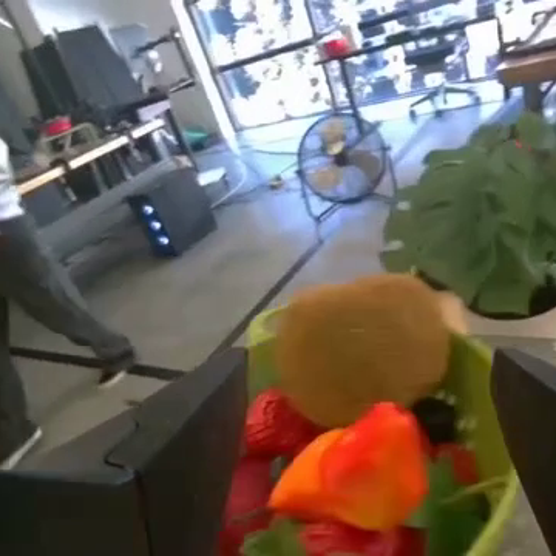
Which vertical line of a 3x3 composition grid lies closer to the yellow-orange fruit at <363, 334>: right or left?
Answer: Right.
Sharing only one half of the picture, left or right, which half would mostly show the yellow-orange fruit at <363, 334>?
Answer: Right.
